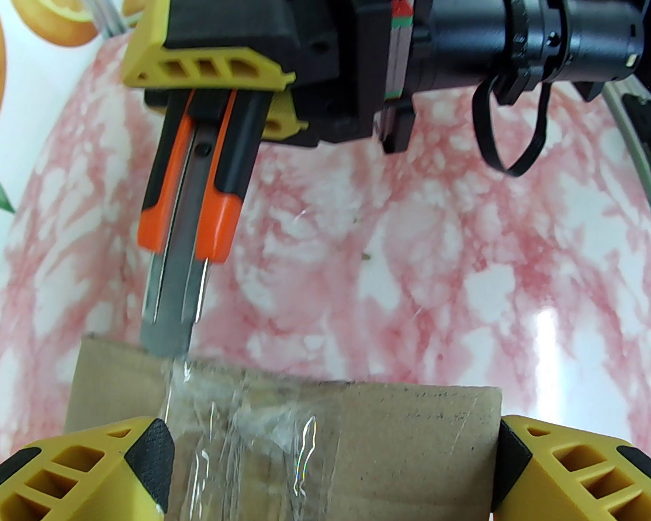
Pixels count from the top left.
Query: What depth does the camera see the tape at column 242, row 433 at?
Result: Somewhere near 98 mm.
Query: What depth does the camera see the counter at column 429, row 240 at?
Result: Somewhere near 292 mm.
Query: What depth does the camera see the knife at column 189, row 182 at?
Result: Somewhere near 117 mm.
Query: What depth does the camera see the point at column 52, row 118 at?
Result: Somewhere near 419 mm.
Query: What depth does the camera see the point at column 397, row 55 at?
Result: Somewhere near 95 mm.
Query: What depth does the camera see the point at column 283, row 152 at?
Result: Somewhere near 338 mm.
